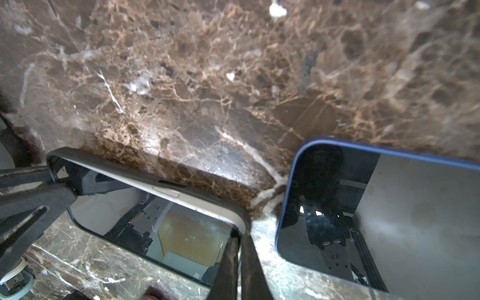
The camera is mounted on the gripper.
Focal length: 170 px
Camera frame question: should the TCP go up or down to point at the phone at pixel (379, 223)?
up
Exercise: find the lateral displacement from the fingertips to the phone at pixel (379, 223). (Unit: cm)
right by 6.4
